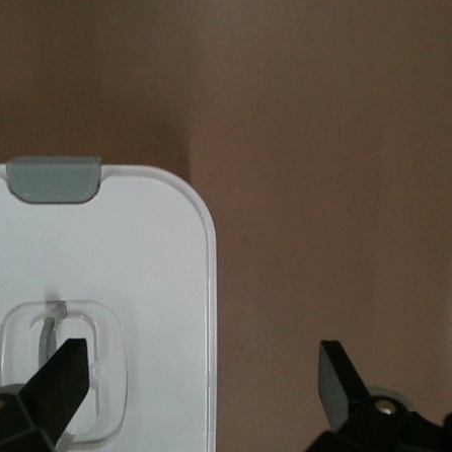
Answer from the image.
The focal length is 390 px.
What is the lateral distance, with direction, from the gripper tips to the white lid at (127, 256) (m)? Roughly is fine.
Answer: left by 0.07 m
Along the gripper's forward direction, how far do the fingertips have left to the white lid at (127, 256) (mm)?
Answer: 134 mm
